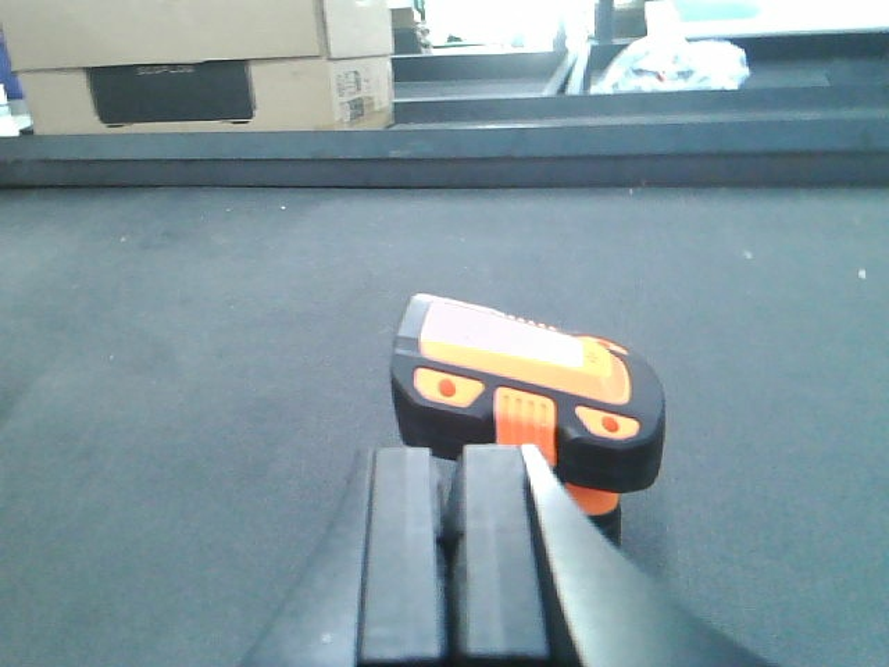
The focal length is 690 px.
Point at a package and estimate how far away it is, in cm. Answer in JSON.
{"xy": [282, 93], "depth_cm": 92.1}
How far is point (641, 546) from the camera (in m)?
0.387
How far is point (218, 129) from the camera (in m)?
0.963
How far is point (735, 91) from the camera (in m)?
0.990
